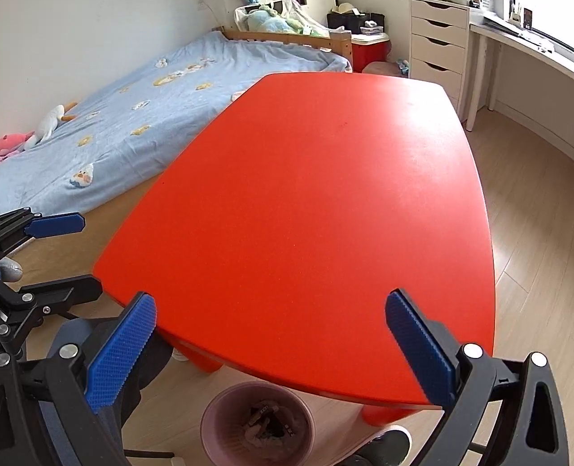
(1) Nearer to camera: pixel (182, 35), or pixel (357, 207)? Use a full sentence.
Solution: From the camera's viewpoint, the closer of pixel (182, 35) and pixel (357, 207) is pixel (357, 207).
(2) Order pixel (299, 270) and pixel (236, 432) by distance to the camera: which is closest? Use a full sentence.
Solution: Looking at pixel (299, 270) and pixel (236, 432), what sits nearer the lens is pixel (299, 270).
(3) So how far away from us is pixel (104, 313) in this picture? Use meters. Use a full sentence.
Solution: The image puts pixel (104, 313) at a depth of 0.758 m.
